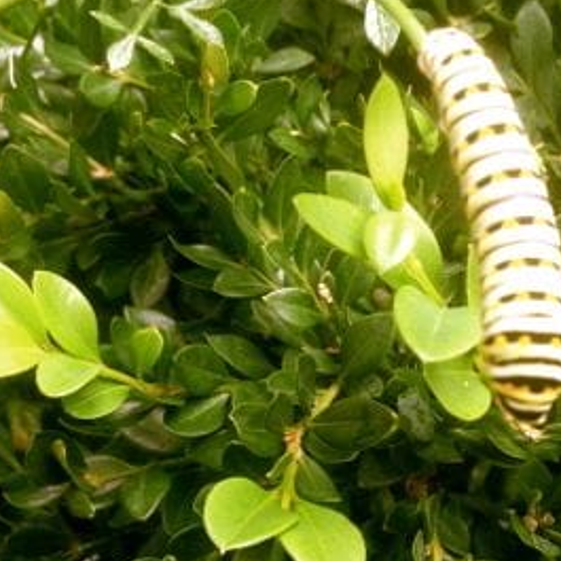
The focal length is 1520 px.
depth of the caterpillar body segment @ [504, 231]
Answer in a sentence. -> From the viewpoint of this photo, the caterpillar body segment @ [504, 231] is 16 cm away.
Depth estimate for the spot at [104, 164], please. Answer in a sentence. -> The z-distance from the camera to the spot at [104, 164] is 20 cm.
What's the 3D distance the spot at [526, 521] to the spot at [41, 549]? Answer in a sentence. -> Measured in 3D, the distance from the spot at [526, 521] to the spot at [41, 549] is 6 cm.
Which is more close to camera, the spot at [41, 549] or the spot at [394, 415]? Answer in a sentence. -> The nearer to the camera, of the spot at [41, 549] and the spot at [394, 415], is the spot at [394, 415].
What's the spatial distance between the caterpillar body segment @ [504, 231] and the spot at [104, 164]? Answer in a sentence. -> The spot at [104, 164] lies at a distance from the caterpillar body segment @ [504, 231] of about 6 cm.
